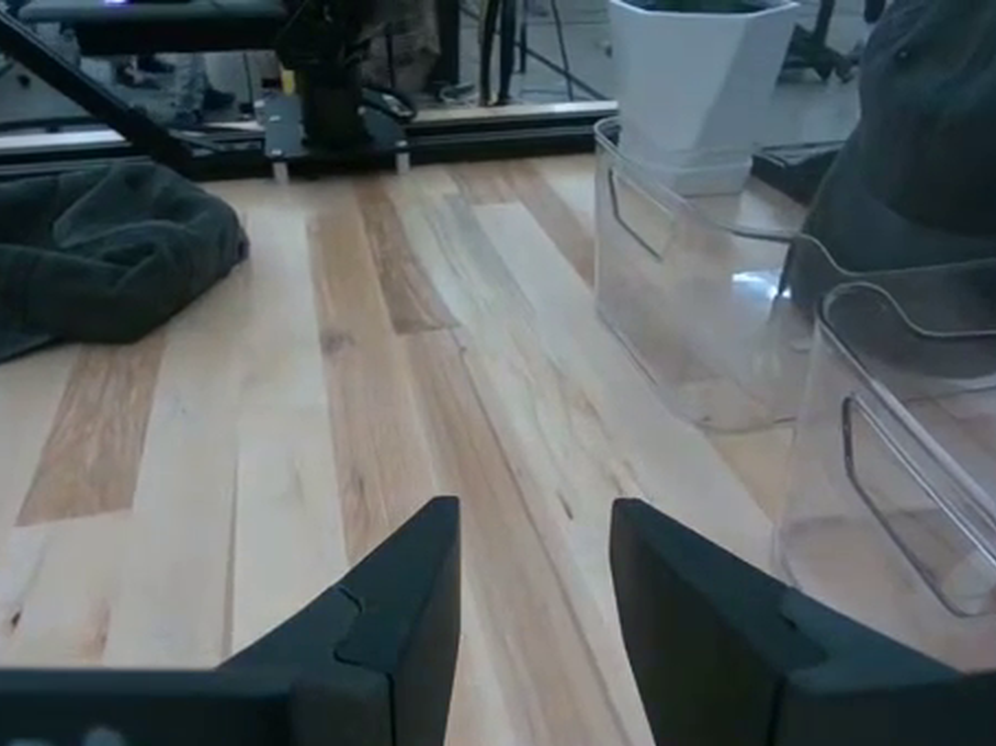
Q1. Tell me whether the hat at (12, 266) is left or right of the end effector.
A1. left

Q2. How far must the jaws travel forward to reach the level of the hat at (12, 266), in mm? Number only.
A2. 280

